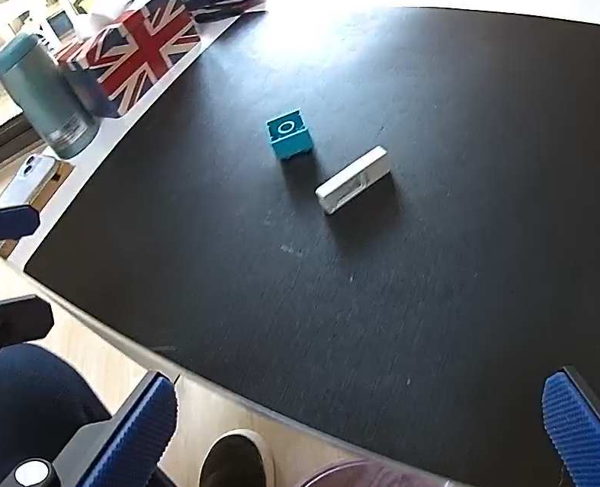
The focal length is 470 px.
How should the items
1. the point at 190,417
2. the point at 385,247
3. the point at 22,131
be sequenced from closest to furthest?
the point at 385,247, the point at 190,417, the point at 22,131

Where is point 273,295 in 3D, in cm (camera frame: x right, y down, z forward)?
(-1.7, 3.3, 30.2)

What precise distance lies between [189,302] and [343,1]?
0.422 metres

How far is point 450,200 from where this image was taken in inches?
11.81

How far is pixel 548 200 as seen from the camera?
0.899 ft

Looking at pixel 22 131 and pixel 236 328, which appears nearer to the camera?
pixel 236 328

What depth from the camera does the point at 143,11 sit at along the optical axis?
19.64 inches

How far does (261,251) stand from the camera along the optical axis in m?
0.327

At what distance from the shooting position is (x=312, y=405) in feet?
0.817

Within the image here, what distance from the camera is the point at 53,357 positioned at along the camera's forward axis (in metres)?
0.351

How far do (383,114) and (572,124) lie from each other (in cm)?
15.4

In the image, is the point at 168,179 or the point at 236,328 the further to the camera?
the point at 168,179

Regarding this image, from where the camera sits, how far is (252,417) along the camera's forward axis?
28.57 inches

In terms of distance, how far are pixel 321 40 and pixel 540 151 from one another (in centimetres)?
28.3

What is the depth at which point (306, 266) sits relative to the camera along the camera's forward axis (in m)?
0.307

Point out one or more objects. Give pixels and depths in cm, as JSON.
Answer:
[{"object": "Union Jack tissue box", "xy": [136, 48], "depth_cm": 51.1}, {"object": "phone", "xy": [26, 177], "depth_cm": 47.9}, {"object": "teal toy brick", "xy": [289, 136], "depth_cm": 35.7}, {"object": "teal flask", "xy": [41, 97], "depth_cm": 45.5}]

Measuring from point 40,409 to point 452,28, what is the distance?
0.503 m

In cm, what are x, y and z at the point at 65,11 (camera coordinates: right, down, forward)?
(-151.1, -143.4, 241.8)
